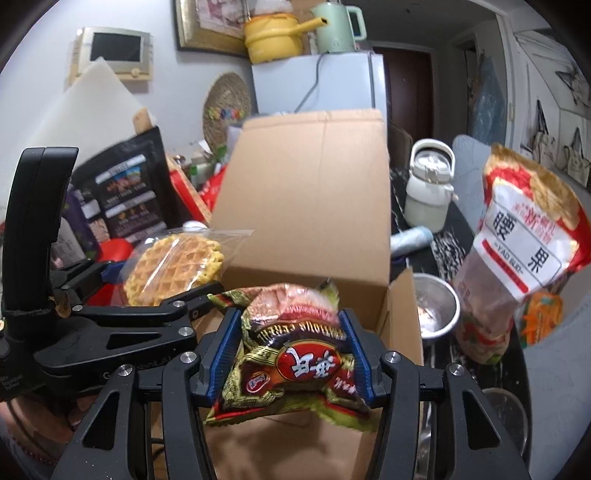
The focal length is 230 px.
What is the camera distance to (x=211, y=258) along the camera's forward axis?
0.515 feet

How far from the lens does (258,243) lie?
267mm

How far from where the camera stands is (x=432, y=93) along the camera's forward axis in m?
2.20

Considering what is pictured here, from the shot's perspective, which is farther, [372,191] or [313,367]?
[372,191]

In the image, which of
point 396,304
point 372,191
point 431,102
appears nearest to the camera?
point 396,304

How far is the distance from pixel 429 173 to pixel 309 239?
0.29 metres

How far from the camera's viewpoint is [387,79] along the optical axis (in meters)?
2.43

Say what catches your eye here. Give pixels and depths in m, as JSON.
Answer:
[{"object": "box", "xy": [310, 192], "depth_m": 0.266}, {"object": "steel bowl", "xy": [436, 307], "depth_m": 0.256}, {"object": "white kettle", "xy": [429, 188], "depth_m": 0.360}]

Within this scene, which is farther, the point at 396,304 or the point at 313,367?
the point at 396,304

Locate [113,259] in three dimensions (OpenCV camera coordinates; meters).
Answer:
(-0.207, 0.009, 0.207)

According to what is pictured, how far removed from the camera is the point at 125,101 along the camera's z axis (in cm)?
31.4

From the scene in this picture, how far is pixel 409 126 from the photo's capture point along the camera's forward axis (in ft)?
9.06

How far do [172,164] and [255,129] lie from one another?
5.62 inches

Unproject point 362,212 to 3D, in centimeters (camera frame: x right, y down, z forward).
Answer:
(8.0, -4.4, 24.3)

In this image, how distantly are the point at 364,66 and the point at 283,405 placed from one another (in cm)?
92.2

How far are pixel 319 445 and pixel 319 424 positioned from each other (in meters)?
0.02

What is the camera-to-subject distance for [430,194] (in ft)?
1.19

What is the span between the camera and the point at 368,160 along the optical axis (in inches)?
10.12
